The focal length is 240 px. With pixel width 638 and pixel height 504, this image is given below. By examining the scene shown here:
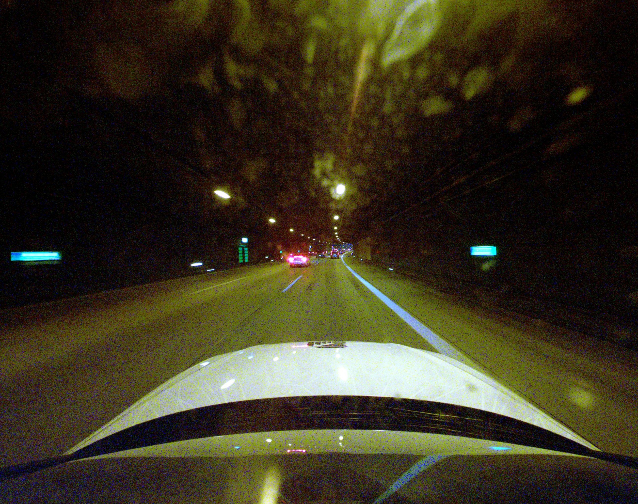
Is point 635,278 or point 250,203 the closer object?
point 635,278

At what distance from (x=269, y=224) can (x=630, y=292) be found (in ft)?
91.4

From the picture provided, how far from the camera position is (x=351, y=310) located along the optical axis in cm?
605

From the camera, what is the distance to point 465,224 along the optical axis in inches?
377

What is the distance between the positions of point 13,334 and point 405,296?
364 inches

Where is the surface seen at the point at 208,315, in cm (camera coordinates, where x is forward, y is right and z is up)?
(581, -279, -156)

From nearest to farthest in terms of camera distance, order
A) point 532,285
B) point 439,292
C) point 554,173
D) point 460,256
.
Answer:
point 554,173 → point 532,285 → point 439,292 → point 460,256

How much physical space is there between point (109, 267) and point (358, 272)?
553 inches

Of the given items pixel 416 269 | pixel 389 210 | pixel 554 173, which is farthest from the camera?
pixel 389 210

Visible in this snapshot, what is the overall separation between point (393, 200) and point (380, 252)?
9.40 meters

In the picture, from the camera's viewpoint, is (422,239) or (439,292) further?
(422,239)

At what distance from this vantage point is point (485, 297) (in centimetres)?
705

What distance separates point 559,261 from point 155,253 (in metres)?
18.2

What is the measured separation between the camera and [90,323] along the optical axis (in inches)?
209

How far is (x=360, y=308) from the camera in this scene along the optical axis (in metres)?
6.22

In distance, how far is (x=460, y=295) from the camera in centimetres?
795

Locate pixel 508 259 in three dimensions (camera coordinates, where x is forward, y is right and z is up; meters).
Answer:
(7.36, 5.70, -0.29)

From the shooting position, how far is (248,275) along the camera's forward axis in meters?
15.7

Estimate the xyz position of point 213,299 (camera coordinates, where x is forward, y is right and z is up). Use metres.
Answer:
(7.75, -3.56, -1.57)

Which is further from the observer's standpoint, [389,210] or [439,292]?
[389,210]

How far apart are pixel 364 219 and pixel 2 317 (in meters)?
27.0

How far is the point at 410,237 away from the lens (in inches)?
630

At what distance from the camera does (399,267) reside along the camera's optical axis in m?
18.8
